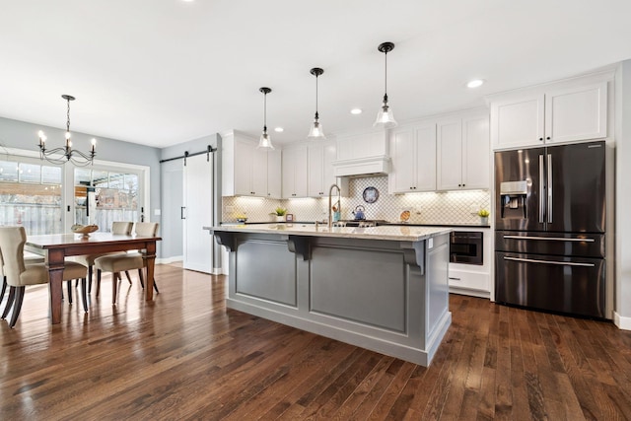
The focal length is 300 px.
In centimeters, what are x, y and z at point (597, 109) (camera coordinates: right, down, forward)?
(289, -103, 304)

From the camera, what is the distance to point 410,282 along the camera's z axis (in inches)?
86.0

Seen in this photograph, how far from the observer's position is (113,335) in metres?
2.61

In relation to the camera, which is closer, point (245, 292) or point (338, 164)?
point (245, 292)

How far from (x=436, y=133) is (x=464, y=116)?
42cm

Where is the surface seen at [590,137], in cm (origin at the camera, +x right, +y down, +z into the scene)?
(283, -75, 306)

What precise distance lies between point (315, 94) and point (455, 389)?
321 cm

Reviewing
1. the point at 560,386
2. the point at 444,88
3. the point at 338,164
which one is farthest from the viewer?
the point at 338,164

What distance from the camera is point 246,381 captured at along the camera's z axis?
6.31ft

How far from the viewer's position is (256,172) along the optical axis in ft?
18.5

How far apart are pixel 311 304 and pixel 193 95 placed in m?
2.82

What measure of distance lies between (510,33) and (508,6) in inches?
14.6

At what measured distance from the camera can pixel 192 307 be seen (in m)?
3.42

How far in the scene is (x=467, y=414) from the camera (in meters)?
1.60

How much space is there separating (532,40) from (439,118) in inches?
72.3

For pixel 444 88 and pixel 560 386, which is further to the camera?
pixel 444 88

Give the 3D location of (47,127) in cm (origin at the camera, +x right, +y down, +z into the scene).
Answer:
(-432, -134, 480)

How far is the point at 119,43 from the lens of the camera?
98.6 inches

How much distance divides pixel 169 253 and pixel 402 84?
557cm

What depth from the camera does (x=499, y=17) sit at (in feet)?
7.13

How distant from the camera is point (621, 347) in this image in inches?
94.4

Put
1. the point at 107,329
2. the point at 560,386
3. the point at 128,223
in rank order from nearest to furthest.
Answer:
the point at 560,386 < the point at 107,329 < the point at 128,223

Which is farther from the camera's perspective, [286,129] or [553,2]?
[286,129]
